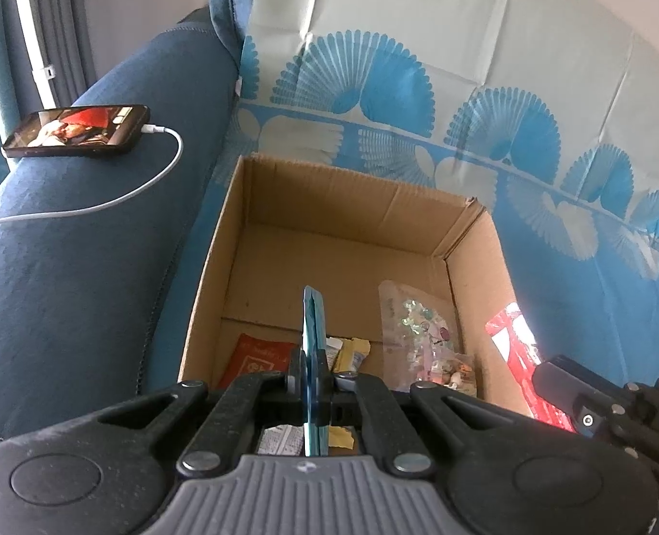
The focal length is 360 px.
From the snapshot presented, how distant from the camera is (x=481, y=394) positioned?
0.333 metres

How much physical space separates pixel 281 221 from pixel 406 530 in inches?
15.72

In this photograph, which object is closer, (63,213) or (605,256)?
(63,213)

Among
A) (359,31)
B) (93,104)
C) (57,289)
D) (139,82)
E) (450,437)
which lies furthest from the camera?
(359,31)

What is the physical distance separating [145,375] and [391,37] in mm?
582

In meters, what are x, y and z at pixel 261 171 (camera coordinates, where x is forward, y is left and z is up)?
(0.363, 0.070, 0.101)

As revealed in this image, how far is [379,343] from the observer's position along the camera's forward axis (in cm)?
37.7

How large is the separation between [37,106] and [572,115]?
1085mm

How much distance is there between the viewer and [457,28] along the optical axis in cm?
47.1

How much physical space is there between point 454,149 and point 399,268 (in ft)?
0.960

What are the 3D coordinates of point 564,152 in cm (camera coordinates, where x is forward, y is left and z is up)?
(59.7, -48.9, 23.6)

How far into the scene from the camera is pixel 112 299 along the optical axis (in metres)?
0.247

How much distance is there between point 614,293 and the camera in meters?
0.541

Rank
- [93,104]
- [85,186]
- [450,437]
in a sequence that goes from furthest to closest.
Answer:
[93,104] → [85,186] → [450,437]

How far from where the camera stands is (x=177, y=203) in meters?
0.348

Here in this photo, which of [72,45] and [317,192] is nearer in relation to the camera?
[317,192]

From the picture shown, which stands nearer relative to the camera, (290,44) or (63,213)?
(63,213)

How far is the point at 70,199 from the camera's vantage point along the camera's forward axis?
9.29 inches

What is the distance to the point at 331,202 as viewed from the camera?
398mm

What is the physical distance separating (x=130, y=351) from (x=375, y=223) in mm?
298

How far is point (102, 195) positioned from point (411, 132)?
1.612 ft

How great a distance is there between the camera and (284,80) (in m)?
0.520

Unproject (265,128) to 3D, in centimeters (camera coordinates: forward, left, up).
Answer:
(54.0, 10.0, 22.4)
